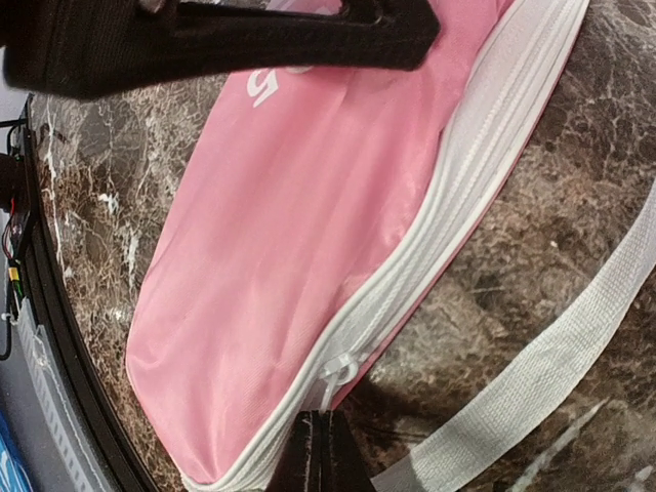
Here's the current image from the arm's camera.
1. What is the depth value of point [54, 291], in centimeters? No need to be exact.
around 22 cm
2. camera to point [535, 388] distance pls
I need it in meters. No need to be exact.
around 0.08 m
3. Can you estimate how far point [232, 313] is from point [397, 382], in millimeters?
around 57 mm
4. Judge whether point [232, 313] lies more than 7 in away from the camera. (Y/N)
N
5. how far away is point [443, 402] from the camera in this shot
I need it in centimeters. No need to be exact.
around 9 cm
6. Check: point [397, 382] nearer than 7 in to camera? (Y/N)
Y
